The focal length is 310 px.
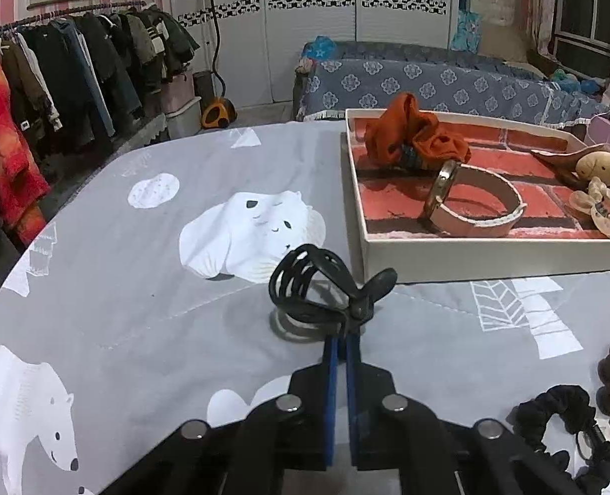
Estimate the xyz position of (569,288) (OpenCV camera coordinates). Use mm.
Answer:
(177, 26, 149)

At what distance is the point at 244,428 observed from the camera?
0.06 m

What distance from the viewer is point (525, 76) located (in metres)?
1.84

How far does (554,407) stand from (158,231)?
0.28 meters

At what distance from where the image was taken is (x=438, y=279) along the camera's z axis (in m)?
0.17

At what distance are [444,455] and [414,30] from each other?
355.0cm

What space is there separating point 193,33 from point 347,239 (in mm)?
3514

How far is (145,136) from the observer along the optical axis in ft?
6.08

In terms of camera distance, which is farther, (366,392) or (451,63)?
(451,63)

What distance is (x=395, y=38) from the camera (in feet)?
8.48

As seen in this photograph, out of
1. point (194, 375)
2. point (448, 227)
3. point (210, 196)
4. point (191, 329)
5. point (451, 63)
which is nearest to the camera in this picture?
point (194, 375)

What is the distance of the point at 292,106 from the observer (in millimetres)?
2971

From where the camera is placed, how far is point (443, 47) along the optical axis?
257.2cm

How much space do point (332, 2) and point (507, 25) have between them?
196.6 cm

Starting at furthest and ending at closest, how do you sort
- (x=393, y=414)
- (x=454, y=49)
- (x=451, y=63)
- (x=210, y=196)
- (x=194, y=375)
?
(x=454, y=49)
(x=451, y=63)
(x=210, y=196)
(x=194, y=375)
(x=393, y=414)

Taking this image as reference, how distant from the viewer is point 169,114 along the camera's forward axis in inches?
88.66

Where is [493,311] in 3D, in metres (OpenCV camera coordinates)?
(0.106, 0.036, 0.148)

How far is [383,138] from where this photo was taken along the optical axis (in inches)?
8.61

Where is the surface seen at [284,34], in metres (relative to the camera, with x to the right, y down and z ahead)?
(-0.277, -2.200, 2.629)

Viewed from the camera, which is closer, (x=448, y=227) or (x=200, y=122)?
(x=448, y=227)

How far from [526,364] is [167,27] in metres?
2.51

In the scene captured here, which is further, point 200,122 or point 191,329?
point 200,122

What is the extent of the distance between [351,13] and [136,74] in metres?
2.21
